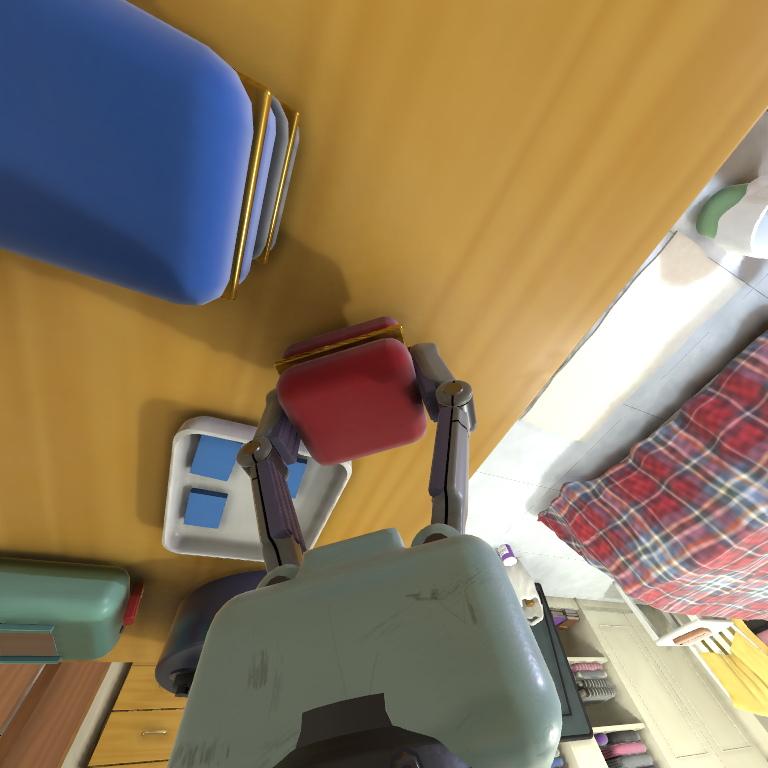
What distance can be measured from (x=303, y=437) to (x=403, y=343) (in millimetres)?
53

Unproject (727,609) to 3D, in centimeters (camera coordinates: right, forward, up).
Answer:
(175.5, 156.1, -115.2)

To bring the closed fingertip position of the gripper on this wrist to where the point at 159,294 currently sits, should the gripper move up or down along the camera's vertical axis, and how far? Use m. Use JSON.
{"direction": "up", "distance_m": 0.024}

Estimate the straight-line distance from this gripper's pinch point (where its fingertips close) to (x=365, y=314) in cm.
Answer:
4.5

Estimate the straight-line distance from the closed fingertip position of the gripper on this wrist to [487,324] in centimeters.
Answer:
8.3

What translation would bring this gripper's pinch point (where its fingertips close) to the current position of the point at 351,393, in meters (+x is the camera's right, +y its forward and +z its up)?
(0.000, -0.021, 0.001)

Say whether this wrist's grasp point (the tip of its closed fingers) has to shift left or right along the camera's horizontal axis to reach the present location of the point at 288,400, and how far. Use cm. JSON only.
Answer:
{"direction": "left", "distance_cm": 2.2}

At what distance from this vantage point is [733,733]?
2.22 m

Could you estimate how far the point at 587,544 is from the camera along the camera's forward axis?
5.040 feet

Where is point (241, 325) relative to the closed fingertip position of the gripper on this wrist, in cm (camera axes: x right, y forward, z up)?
(-5.7, 1.9, 3.3)

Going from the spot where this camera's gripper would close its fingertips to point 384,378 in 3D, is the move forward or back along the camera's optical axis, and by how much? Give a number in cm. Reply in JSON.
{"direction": "back", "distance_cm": 2.3}

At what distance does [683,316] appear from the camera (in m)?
1.21

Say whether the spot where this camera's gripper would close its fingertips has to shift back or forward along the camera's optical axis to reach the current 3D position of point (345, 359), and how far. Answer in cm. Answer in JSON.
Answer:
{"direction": "back", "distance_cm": 2.2}

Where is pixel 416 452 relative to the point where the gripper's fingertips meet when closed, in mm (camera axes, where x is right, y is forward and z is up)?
(34, 79, -42)

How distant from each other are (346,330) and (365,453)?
5.1 cm

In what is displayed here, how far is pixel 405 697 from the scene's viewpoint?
0.04m

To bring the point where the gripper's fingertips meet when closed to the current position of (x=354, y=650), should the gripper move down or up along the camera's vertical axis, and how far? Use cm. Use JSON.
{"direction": "down", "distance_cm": 3.4}

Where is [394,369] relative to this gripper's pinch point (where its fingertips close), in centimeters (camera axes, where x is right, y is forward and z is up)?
(1.6, -2.4, 1.0)

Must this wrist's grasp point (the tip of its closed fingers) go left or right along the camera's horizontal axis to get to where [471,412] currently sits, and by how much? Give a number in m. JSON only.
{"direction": "right", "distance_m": 0.041}

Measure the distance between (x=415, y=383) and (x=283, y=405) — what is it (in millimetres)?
49
